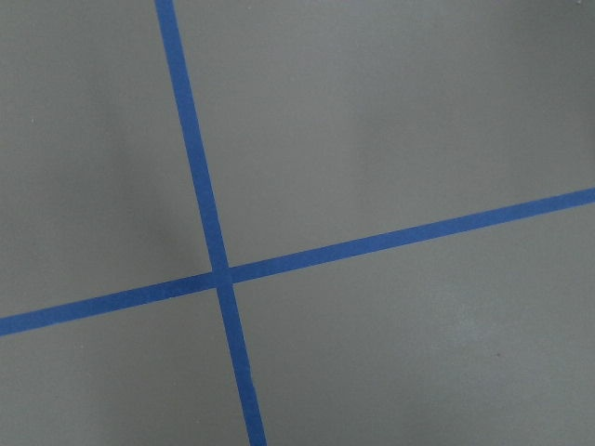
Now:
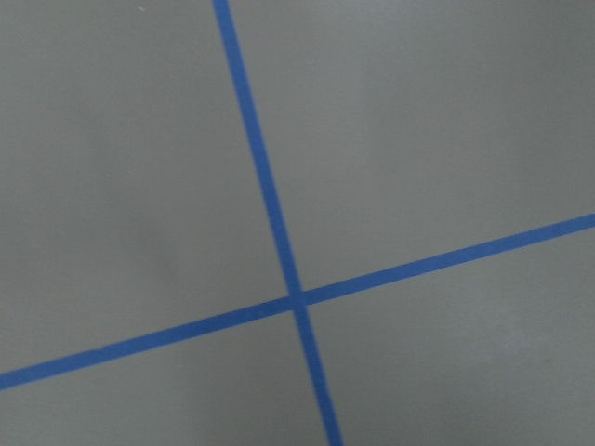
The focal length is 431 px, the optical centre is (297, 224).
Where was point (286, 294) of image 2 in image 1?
[210, 269]
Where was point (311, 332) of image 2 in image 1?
[237, 313]
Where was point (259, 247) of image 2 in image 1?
[180, 215]
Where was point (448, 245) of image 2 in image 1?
[396, 223]
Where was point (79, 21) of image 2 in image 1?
out of view
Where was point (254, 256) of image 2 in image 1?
[173, 225]
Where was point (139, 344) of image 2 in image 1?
[34, 319]
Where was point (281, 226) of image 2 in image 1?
[206, 191]
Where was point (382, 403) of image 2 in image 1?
[314, 395]
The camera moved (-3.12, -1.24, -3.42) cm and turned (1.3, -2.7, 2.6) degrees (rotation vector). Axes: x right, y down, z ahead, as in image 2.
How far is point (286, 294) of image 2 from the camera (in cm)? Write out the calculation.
Match in image 1: (210, 269)
Lens distortion: small
With the camera's turn undone = (210, 269) rotated by (-1.3, 2.7, -2.6) degrees = (233, 282)
Parallax in x = 233 - 286 = -53 px
Pixels from centre = 233 - 297 = -64 px
Depth = (focal length × move right - pixels from centre × move ahead) / parallax = (431 × (-3.12) - (-64) × (-3.42)) / (-53) = (-1344.72 - 218.88) / (-53) = -1563.6 / (-53) = 29.5 cm
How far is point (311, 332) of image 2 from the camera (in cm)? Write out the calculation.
Match in image 1: (237, 313)
Lens distortion: small
With the camera's turn undone = (237, 313) rotated by (-1.3, 2.7, -2.6) degrees = (262, 325)
Parallax in x = 262 - 311 = -49 px
Pixels from centre = 262 - 297 = -35 px
Depth = (focal length × move right - pixels from centre × move ahead) / parallax = (431 × (-3.12) - (-35) × (-3.42)) / (-49) = (-1344.72 - 119.7) / (-49) = -1464.42 / (-49) = 29.9 cm
